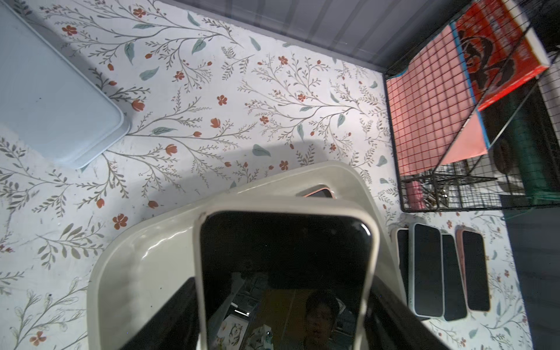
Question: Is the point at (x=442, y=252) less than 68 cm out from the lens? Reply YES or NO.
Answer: YES

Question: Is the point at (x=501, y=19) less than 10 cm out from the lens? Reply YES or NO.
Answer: NO

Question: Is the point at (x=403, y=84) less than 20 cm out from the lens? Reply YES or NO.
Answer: NO

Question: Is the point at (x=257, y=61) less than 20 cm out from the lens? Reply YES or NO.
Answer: NO

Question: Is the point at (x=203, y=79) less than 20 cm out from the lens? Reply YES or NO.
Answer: NO

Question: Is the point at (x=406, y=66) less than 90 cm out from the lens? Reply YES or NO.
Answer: YES

